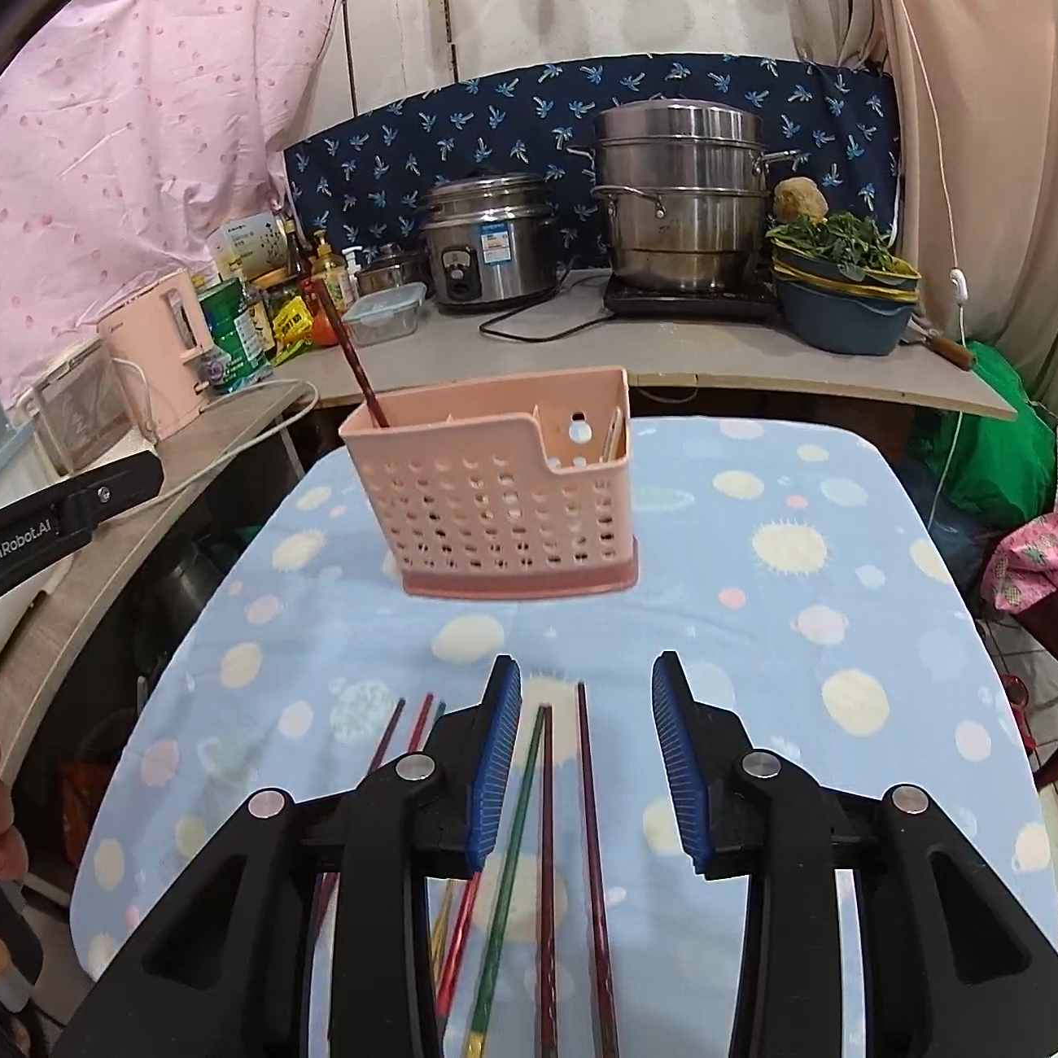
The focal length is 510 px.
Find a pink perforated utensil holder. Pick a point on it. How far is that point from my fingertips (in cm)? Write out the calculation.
Where the fingertips would meet: at (589, 686), depth ≈ 12.9 cm
Pink perforated utensil holder: at (493, 494), depth ≈ 31.3 cm
Ahead = object depth - fingertip depth = 31.3 - 12.9 = 18.4 cm
Right of the fingertips ≈ -5.9 cm
Down from the fingertips ≈ -7.0 cm
Total distance = √(ahead² + right² + down²) = √(18.4² + (-5.9)² + (-7.0)²) = 20.6 cm
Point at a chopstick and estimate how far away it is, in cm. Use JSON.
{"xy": [602, 960], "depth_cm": 18.3}
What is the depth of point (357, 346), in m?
0.809
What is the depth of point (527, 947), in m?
0.191
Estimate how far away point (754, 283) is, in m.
0.738
